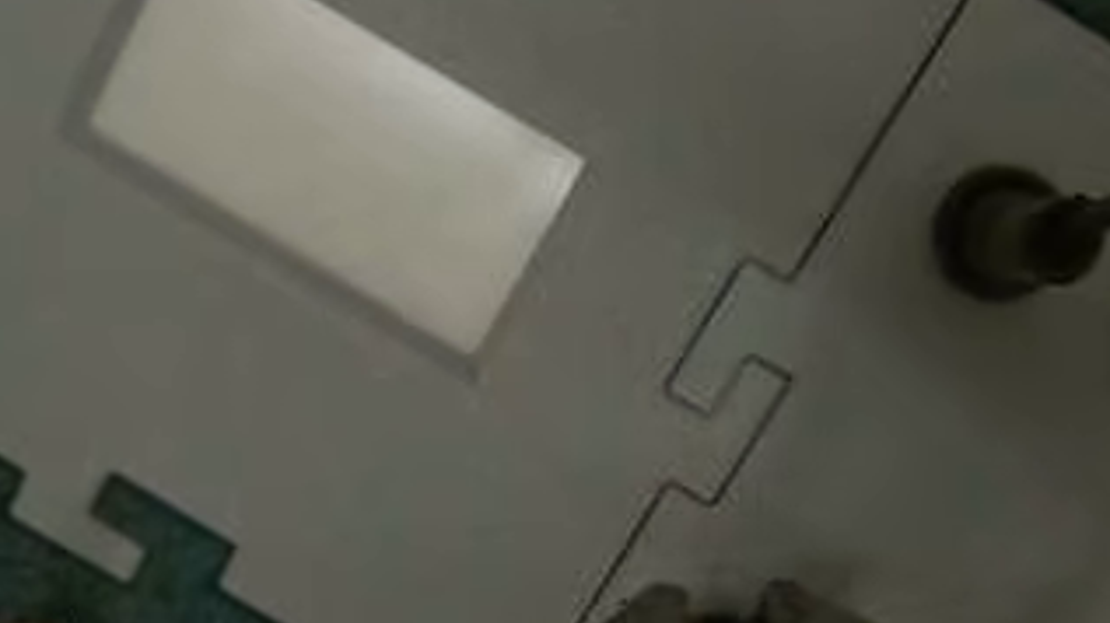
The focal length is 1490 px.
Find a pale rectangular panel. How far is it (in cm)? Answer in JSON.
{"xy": [337, 148], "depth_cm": 15.8}
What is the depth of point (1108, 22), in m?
0.149
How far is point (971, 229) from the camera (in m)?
0.152
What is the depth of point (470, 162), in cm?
15.7
